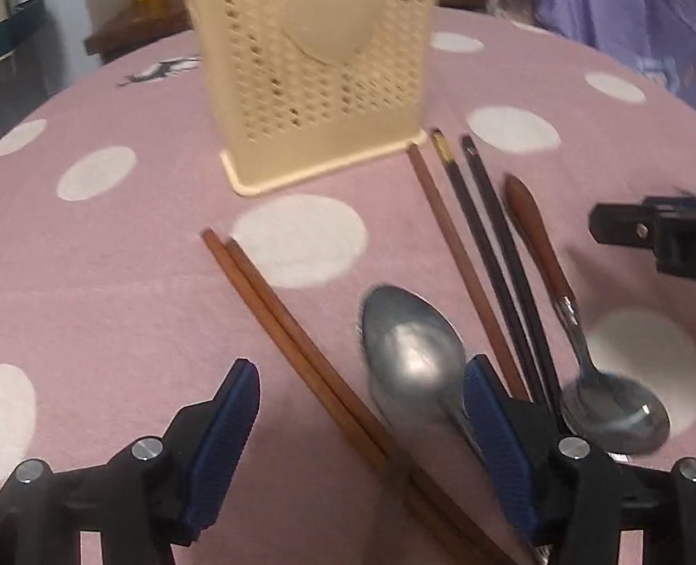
Input: how far between pixel [638, 158] and the spoon at [410, 352]
Say it as you would aloud. If something is missing from the image, reply "missing".
Output: two hundred fifty-seven millimetres
Input: Check which of the holder at [315, 50] and pixel [197, 133] is farther from the camera. If something is missing from the image, reply "missing".
Output: pixel [197, 133]
